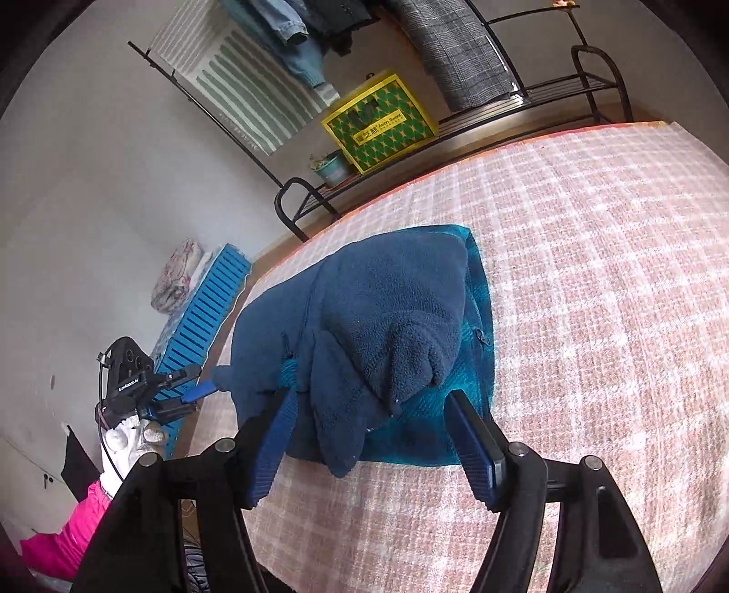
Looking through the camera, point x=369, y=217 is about 496 mm away.
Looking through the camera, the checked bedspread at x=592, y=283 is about 180 mm away.
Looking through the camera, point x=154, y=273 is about 2053 mm away.
